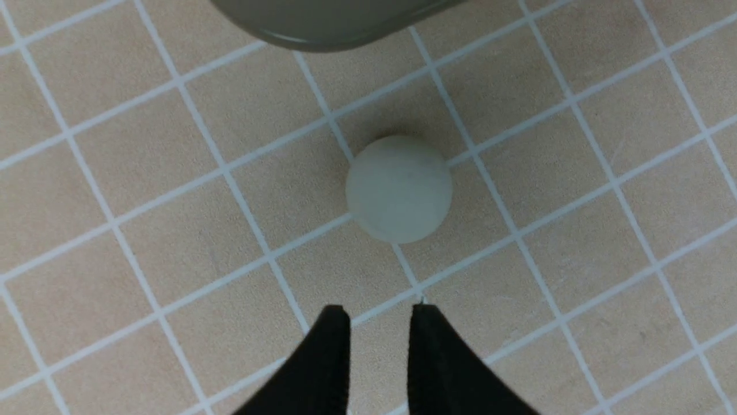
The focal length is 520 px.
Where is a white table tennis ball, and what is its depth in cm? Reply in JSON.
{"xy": [400, 182], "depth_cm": 18.1}
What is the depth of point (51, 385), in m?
0.20
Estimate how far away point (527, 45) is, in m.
0.23
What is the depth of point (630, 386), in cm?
21.9
